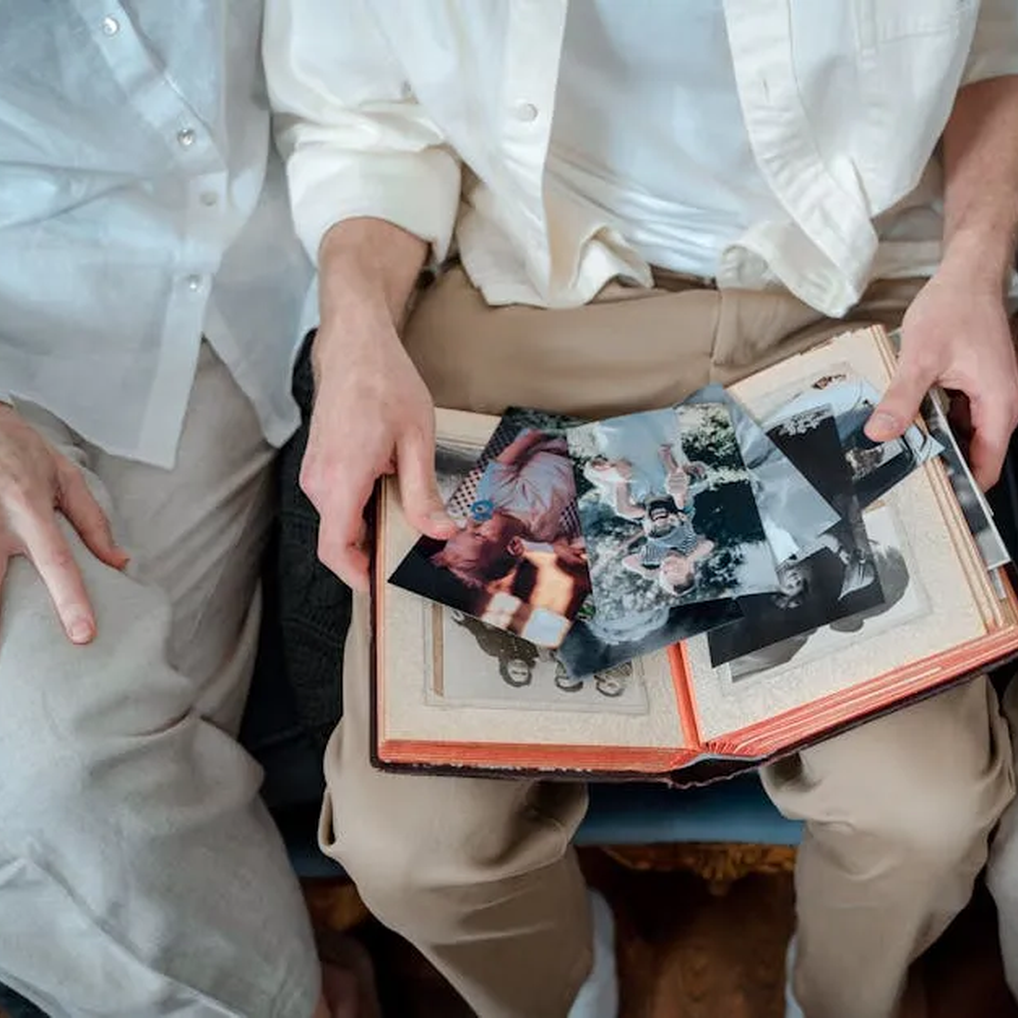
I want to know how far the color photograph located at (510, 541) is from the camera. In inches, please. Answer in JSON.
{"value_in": 38.0}

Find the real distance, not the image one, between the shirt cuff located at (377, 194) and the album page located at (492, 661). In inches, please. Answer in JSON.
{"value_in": 12.6}

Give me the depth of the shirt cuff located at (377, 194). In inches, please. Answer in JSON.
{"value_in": 42.5}

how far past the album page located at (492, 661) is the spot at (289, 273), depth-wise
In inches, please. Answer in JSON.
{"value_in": 9.5}

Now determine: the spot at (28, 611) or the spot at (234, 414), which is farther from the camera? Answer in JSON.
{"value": "spot at (234, 414)"}

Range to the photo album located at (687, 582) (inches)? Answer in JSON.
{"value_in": 37.4}

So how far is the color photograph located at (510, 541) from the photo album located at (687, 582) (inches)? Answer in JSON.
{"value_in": 3.9}

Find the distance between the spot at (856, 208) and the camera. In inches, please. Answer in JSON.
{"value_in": 41.5}

